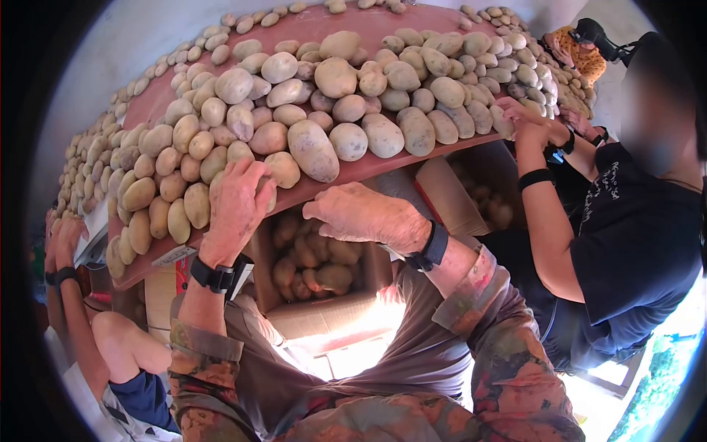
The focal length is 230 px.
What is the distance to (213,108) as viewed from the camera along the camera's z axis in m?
0.25

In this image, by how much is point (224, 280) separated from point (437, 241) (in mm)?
256

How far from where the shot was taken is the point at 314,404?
0.906ft

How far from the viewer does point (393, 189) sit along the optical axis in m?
0.83

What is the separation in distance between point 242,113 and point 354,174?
21.7cm

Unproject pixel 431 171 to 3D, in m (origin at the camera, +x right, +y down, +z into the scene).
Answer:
(0.171, -0.168, 0.637)

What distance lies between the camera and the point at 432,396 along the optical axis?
0.806 feet

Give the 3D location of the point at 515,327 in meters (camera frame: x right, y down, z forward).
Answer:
(0.170, 0.119, 0.213)

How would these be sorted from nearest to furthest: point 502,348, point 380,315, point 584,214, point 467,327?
point 502,348 → point 467,327 → point 584,214 → point 380,315

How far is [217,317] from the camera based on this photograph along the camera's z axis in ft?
0.69

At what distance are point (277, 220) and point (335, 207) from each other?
37.7cm

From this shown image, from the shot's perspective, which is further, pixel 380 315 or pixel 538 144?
pixel 380 315

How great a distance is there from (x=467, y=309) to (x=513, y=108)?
0.44 m

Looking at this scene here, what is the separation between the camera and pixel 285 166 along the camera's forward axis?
12.26 inches

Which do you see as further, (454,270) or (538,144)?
(538,144)

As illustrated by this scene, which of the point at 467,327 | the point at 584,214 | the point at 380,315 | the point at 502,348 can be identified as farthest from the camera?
the point at 380,315

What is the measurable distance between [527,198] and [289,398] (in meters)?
0.51

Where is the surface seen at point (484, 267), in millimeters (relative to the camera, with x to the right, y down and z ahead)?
(136, 48, 251)

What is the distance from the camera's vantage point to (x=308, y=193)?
1.189 feet

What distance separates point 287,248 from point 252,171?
0.39 meters

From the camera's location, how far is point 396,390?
0.977 ft

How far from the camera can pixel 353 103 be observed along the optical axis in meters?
0.32

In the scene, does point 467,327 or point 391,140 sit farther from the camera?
point 391,140
